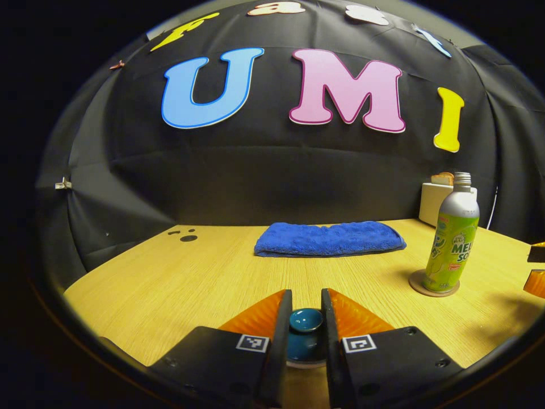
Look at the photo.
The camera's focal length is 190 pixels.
- The point at 260,293 — depth? Tell me briefly.
- About 251 millimetres from the camera.
- The point at 209,230 — depth? Tell me briefly.
- About 614 millimetres from the camera.
- The point at 220,169 — depth? Tell me briefly.
- About 530 millimetres from the camera.
- The point at 248,208 — depth? Tell me briefly.
- About 579 millimetres from the camera.
